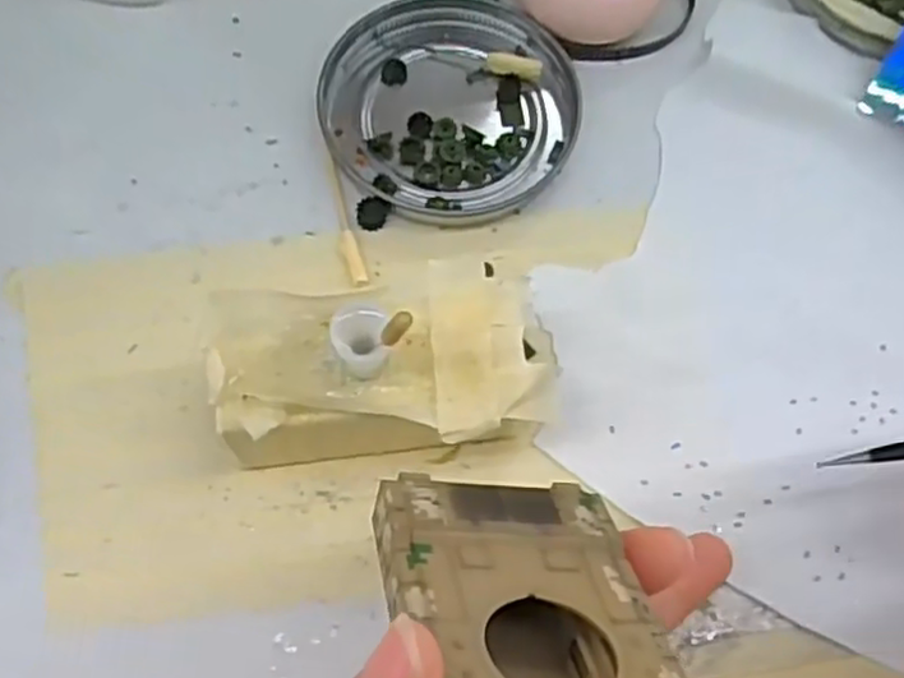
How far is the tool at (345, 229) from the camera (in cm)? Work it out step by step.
Edges: (329, 159), (366, 287)
Physical size across the line of sight ≈ 4.0 cm
Size in pixels = √((366 - 329)² + (287 - 159)²) = 133 px
Focal length ≈ 860 px
Distance from the camera = focal length × physical size / size in pixels = 860 × 4.0 / 133 = 25.9 cm
